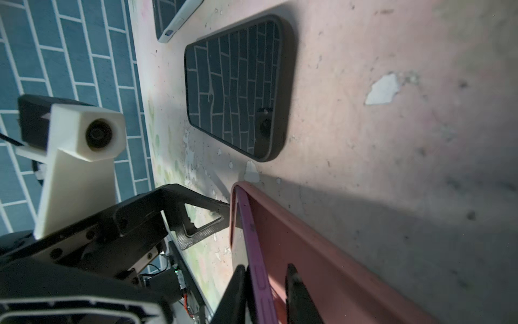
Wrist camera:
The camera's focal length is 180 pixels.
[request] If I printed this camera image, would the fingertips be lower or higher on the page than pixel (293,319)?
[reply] higher
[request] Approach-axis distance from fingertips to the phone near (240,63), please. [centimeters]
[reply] 7.5
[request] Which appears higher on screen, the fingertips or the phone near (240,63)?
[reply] the phone near (240,63)
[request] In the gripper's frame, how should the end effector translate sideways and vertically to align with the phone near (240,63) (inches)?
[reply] 0.5 to the left / 3.6 up
